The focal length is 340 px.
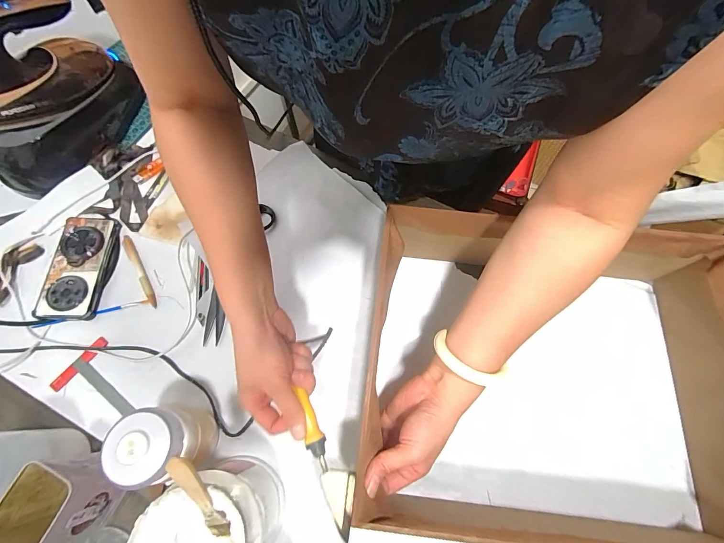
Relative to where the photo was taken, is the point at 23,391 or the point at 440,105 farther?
the point at 23,391

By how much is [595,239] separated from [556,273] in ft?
0.132

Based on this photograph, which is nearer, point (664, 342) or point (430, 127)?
point (430, 127)

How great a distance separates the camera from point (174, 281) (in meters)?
0.543

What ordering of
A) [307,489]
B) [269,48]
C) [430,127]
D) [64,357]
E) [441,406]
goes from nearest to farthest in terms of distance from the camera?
1. [269,48]
2. [430,127]
3. [441,406]
4. [307,489]
5. [64,357]

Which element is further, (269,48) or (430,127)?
(430,127)

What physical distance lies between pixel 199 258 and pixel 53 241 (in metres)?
0.265

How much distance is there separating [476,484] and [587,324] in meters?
0.335

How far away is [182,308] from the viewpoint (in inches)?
20.45

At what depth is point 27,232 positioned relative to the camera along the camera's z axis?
0.575 meters

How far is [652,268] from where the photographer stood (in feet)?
1.773

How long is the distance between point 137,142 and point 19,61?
0.180 meters

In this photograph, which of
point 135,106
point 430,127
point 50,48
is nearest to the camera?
point 430,127

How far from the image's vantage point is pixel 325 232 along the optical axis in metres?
0.575

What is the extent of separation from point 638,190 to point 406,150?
17.9 centimetres

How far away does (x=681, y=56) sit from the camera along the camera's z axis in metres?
0.166

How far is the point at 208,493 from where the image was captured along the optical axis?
314 millimetres

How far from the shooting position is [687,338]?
1.592 ft

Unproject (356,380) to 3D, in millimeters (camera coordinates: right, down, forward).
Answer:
(-9, 156, 490)

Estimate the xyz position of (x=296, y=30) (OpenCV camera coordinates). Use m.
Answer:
(-0.038, -0.142, 0.202)

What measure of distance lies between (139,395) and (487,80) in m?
0.561

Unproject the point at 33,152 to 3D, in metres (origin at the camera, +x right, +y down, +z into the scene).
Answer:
(-0.544, -0.197, 0.567)

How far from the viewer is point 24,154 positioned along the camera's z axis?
1.851 ft
